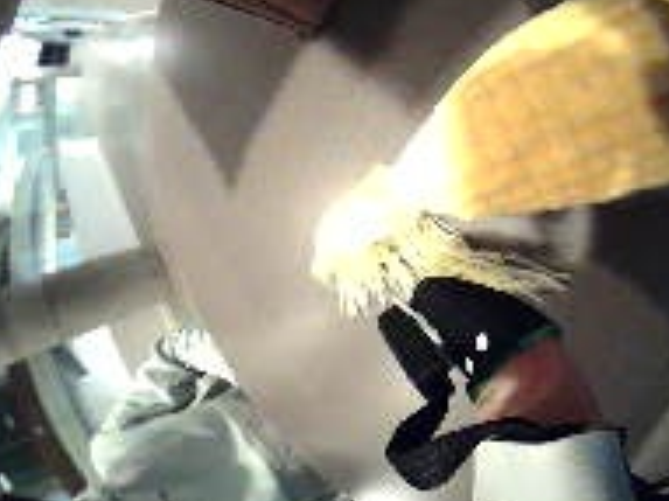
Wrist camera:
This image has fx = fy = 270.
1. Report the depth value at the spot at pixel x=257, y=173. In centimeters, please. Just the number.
16.8
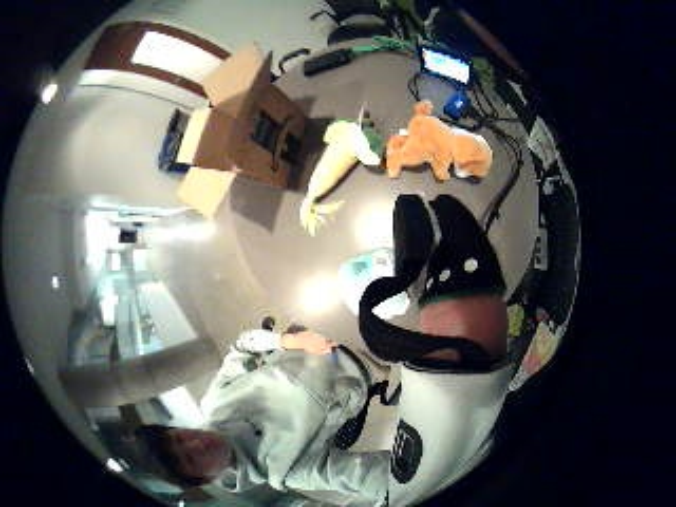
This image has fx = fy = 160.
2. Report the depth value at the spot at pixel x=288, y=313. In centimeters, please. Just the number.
43.1
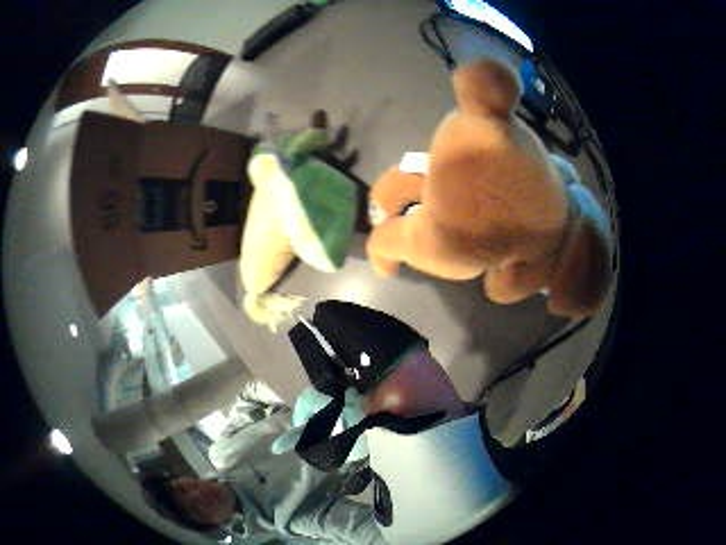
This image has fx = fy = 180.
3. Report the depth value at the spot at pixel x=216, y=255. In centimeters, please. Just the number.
26.8
